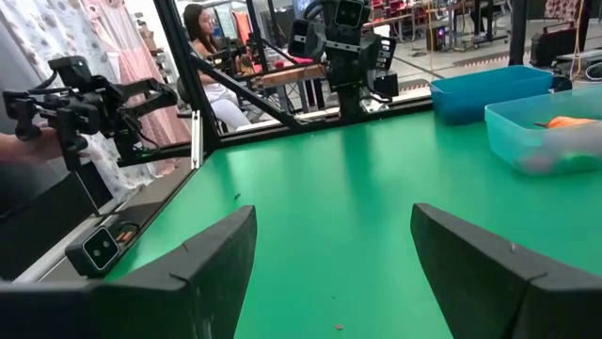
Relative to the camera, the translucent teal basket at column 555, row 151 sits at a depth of 15 in.
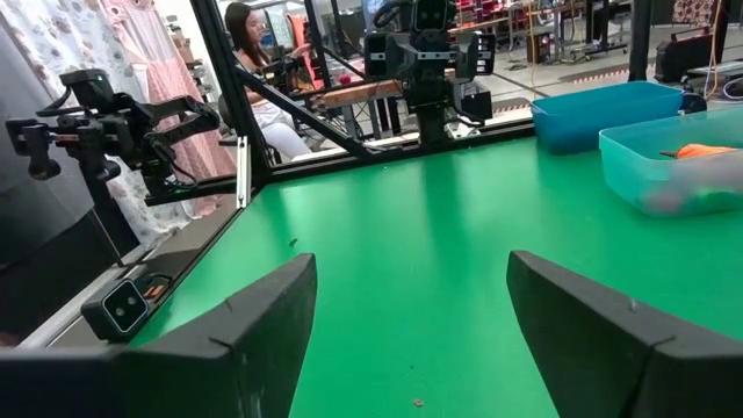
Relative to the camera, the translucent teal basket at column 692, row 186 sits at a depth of 14 in.
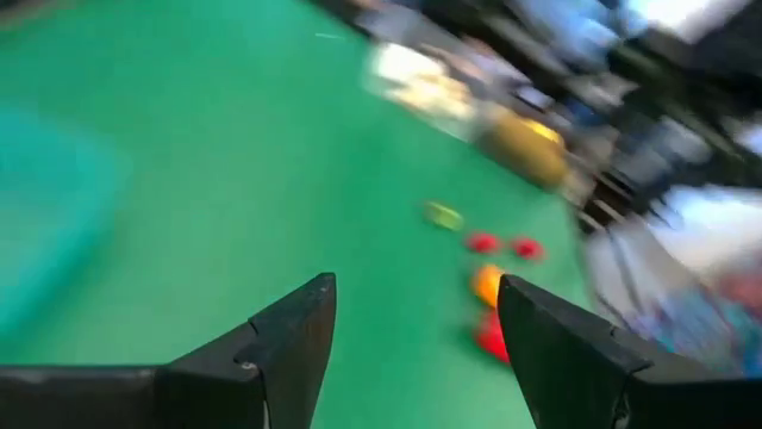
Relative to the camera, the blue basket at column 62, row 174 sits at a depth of 10 in.
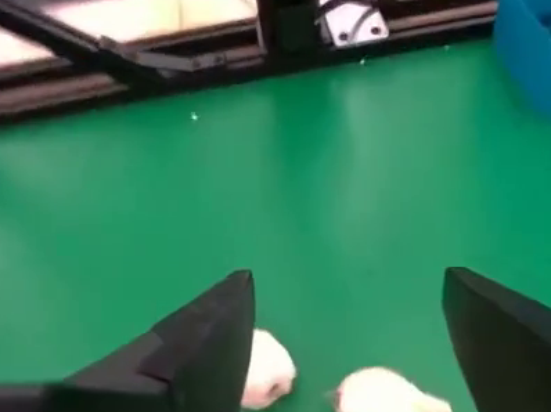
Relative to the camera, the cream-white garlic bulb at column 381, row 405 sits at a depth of 10 in.
